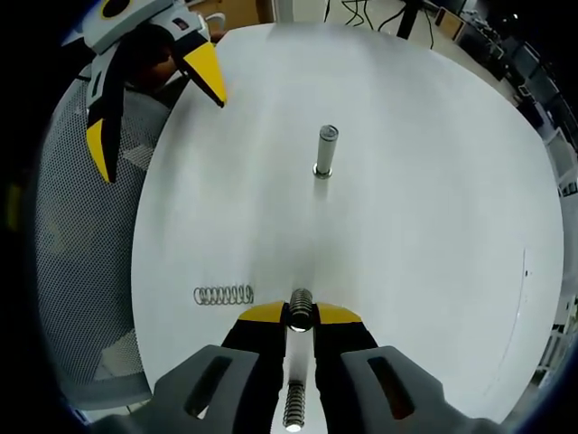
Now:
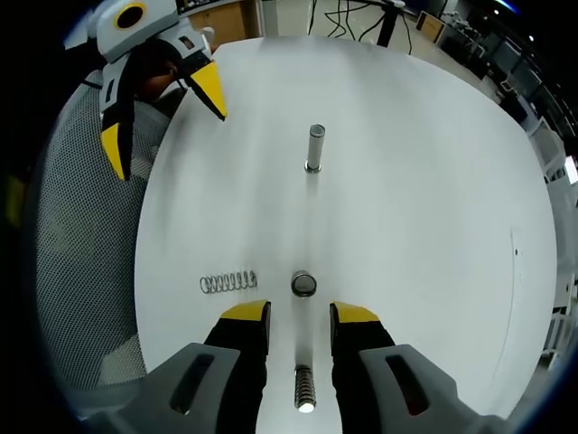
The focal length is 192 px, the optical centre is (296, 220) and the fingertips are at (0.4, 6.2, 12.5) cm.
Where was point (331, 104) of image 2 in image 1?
[346, 98]
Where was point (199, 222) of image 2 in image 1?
[196, 227]
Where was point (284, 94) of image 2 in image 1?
[294, 84]
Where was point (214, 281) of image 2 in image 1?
[209, 293]
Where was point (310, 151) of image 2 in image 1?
[320, 155]
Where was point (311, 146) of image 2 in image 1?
[321, 149]
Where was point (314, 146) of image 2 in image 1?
[325, 151]
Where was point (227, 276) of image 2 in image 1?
[223, 288]
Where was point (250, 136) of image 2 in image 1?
[255, 130]
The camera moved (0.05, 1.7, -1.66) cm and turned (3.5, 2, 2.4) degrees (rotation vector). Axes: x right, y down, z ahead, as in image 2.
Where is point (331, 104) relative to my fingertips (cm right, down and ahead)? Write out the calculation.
Match in image 1: (346, 98)
Lens distortion: too large to triangulate
Depth ~ 21.7 cm
Right of the camera ~ 4.7 cm
Down from the camera ~ -15.3 cm
Offset = (right, down, depth) - fingertips = (4.7, -15.3, 21.7) - (0.4, 6.2, 12.5) = (4.3, -21.5, 9.2) cm
Would closing now pinch that exact spot? no
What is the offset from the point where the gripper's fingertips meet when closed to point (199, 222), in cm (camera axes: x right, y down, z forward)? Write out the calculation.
Match in image 1: (196, 227)
Lens distortion: small
Corrected for the turn = (196, 227) rotated by (-3.5, -2, -2.4) degrees = (187, 243)
Disparity in y = 243 - 222 = 21 px
Pixels from centre = 243 - 220 = 23 px
Depth = (focal length * move down - pixels from centre * move ahead) / disparity = (192 * 1.7 - 23 * (-1.66)) / 21 = (326.4 - (-38.18)) / 21 = 364.58 / 21 = 17.4 cm
Right of the camera ~ -9.7 cm
Down from the camera ~ 0.3 cm
Offset = (right, down, depth) - fingertips = (-9.7, 0.3, 17.4) - (0.4, 6.2, 12.5) = (-10.1, -5.9, 4.9) cm
Would closing now pinch that exact spot? no
